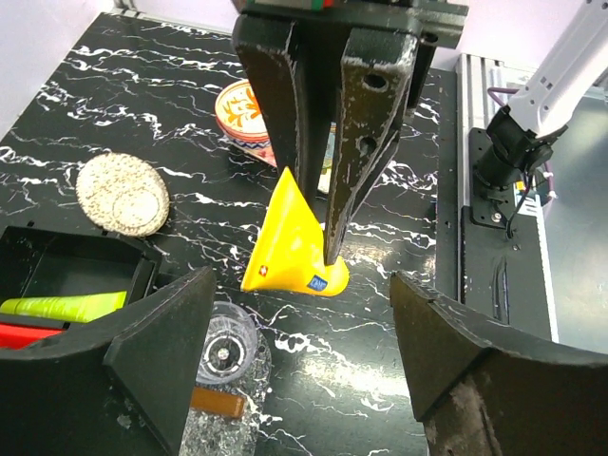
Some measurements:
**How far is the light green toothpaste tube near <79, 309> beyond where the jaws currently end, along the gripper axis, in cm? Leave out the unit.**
12.6

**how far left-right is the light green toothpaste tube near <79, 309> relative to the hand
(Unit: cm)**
left 26.4

